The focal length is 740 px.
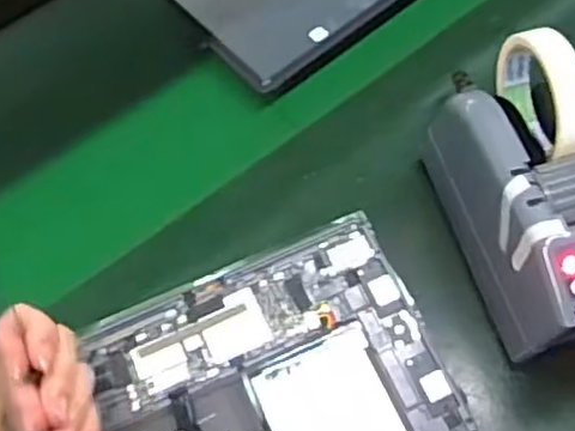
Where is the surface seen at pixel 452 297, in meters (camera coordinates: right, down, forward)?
(0.132, 0.066, 0.575)

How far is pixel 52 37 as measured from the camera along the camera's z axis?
0.762 meters

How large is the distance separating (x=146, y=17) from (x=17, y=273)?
0.307 meters

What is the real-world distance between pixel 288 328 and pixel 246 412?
60 mm

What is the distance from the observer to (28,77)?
2.472 ft

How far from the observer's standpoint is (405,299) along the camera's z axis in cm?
48.2

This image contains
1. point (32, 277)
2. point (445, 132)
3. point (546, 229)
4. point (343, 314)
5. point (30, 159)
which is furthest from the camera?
point (30, 159)

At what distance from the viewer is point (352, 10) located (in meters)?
0.687

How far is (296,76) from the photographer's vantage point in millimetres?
665

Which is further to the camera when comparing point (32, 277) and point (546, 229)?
point (32, 277)

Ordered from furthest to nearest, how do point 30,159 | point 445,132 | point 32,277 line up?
point 30,159 > point 32,277 > point 445,132

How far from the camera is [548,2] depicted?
0.705m

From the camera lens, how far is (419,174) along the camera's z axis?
0.611 metres

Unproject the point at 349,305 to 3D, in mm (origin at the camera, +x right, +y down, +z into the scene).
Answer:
(41, 60, 483)

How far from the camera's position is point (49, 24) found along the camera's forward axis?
29.97 inches

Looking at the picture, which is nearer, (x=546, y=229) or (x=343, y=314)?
(x=546, y=229)

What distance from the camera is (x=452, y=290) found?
1.889 feet

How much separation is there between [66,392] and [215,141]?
0.342m

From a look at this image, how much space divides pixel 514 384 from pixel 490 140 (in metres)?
0.184

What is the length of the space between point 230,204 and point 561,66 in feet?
0.908

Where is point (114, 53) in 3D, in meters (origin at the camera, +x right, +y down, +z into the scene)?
(-0.174, -0.165, 0.777)

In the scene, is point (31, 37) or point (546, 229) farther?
point (31, 37)

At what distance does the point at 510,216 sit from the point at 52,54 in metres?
0.508
